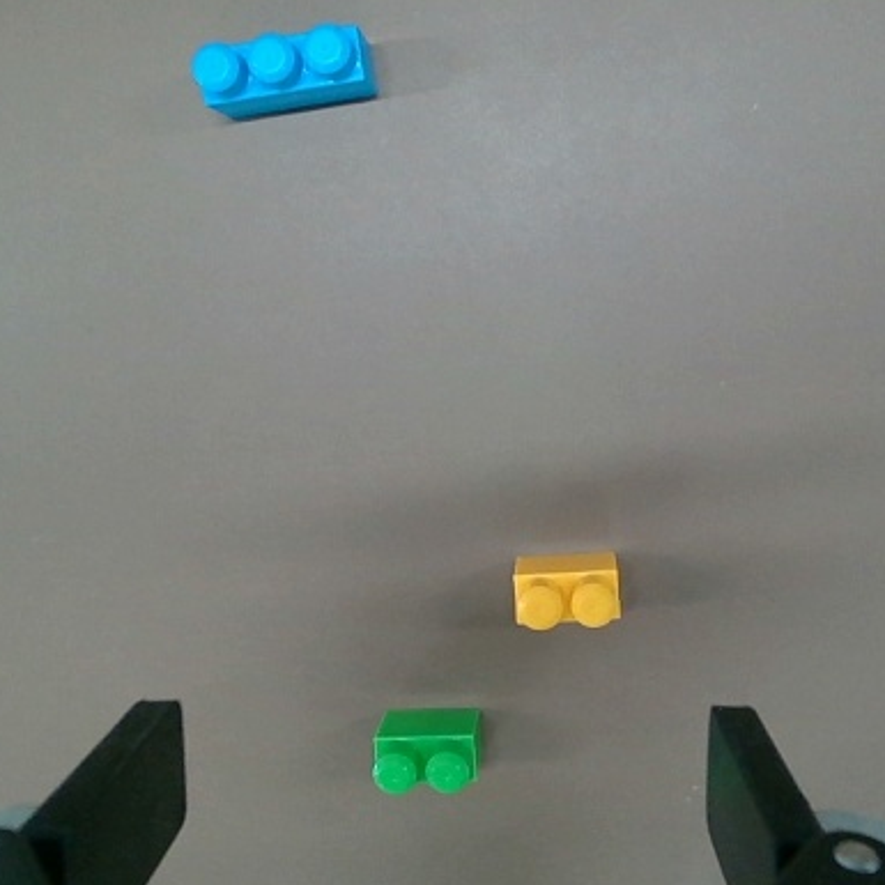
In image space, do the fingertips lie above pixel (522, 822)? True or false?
True.
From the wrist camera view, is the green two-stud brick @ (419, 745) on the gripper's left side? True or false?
True.
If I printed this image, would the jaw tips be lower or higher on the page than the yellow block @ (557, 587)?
Lower.
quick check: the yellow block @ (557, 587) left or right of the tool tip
right
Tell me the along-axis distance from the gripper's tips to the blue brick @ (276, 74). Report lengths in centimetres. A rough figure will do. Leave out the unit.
34
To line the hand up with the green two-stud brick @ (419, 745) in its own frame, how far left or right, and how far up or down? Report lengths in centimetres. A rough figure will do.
left: 4 / down: 19
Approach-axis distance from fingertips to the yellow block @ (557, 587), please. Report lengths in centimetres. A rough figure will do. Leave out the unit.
36
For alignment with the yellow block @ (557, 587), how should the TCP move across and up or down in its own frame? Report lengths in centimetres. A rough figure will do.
right: 4 / down: 9
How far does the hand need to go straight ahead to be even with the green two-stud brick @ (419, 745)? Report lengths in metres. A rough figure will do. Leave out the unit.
0.36
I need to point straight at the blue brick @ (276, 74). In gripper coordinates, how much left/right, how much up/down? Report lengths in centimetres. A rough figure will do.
left: 12 / up: 21
